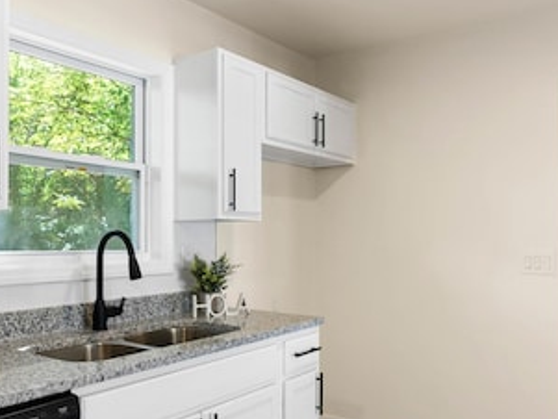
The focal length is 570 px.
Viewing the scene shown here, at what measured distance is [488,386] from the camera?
322 cm

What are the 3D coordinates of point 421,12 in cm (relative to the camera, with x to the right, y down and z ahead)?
(79, -108, 317)

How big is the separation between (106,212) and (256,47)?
1.46 metres

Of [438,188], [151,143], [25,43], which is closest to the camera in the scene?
[25,43]

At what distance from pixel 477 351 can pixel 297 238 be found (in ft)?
4.41

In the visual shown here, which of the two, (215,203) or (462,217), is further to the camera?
(462,217)

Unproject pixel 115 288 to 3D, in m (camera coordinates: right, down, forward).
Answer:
(-0.74, 0.36, 2.62)

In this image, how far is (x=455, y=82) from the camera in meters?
3.41

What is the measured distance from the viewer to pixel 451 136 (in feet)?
11.2

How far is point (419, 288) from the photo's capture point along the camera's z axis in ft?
11.5

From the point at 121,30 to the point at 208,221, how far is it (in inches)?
39.9

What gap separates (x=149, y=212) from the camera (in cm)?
286

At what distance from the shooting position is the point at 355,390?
12.3 ft

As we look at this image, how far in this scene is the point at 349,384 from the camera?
3773 mm

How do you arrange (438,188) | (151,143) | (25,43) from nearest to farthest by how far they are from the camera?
(25,43) < (151,143) < (438,188)

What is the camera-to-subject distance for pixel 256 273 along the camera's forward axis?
11.3 feet

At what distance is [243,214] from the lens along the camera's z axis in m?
2.90

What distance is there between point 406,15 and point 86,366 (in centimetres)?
253

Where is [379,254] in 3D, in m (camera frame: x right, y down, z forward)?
(0.66, 0.30, 3.69)

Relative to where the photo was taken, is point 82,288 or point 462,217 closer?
point 82,288

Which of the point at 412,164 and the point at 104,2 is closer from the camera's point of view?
the point at 104,2

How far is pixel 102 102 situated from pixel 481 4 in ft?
6.63

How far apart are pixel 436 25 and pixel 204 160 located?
64.3 inches
